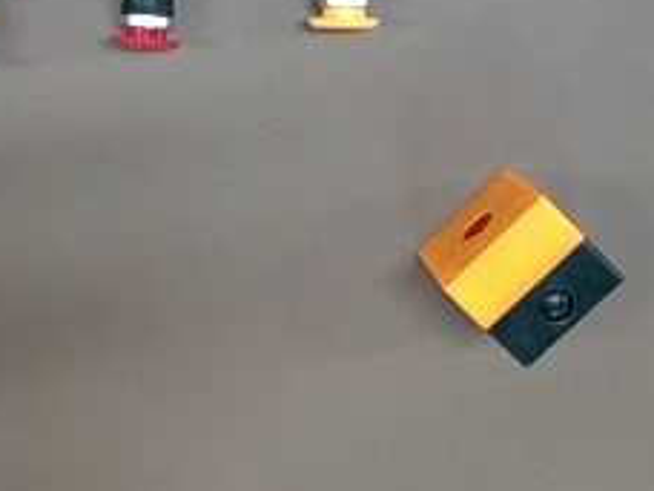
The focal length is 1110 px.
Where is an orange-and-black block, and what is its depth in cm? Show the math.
Location: (514, 262)
Opposite edges: (461, 209), (575, 323)
Span in the image = √((575 - 461)² + (323 - 209)²) = 161 px
Physical span ≈ 8.9 cm
Distance = focal length · physical span / span in the image = 1110 · 8.9 / 161 = 61.4 cm
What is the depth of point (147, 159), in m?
0.652
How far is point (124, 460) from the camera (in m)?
0.689
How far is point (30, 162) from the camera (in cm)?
65.4
